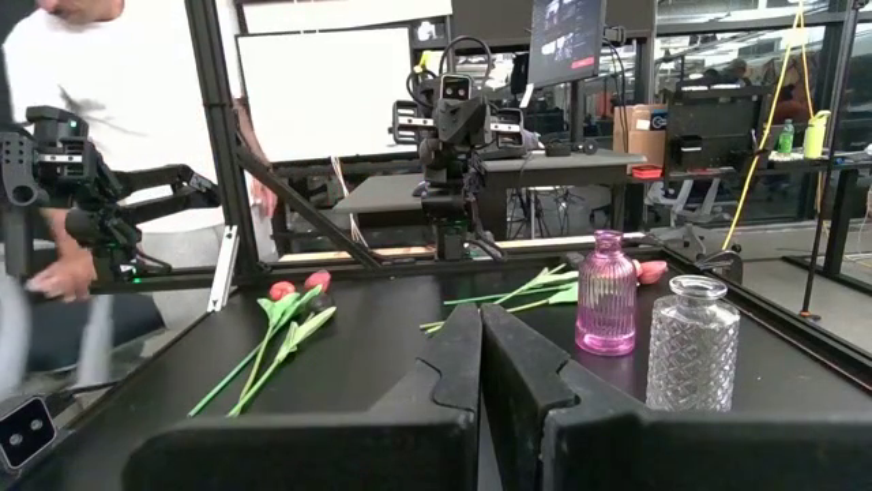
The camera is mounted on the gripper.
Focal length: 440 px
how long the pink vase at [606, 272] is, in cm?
About 12.9 cm
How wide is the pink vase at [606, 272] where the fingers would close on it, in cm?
About 5.5 cm
